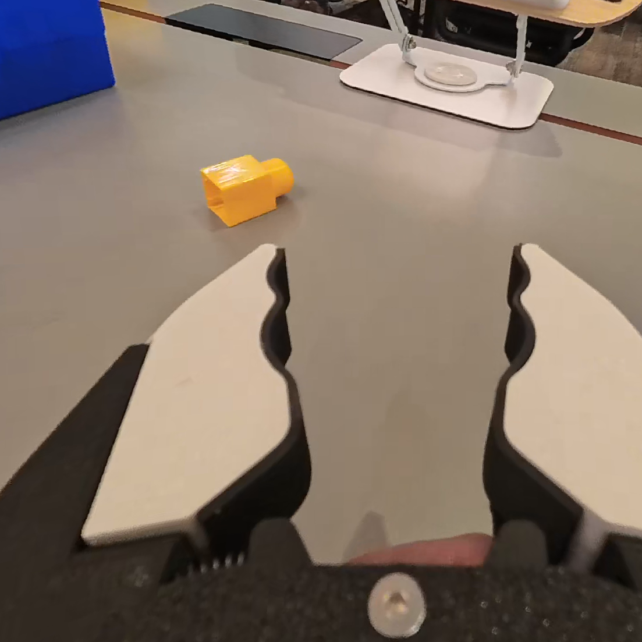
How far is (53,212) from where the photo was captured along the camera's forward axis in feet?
1.170

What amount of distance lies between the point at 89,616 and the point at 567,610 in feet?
0.170

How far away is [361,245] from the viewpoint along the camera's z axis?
1.060ft

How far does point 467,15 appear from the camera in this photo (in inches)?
58.74

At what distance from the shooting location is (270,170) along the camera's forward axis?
1.117ft

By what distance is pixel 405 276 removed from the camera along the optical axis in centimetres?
30.1

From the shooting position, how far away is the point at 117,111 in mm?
462

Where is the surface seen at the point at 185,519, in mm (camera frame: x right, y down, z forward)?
(-16, 25, 67)

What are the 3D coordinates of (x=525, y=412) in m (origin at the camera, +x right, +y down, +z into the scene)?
(0.034, 0.015, 0.072)

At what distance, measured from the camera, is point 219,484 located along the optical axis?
0.071 m

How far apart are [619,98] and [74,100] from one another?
588 mm

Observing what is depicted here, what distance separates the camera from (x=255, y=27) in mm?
635

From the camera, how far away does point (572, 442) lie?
0.067 m

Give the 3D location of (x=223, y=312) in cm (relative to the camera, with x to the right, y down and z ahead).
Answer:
(-1.9, -0.2, 10.3)
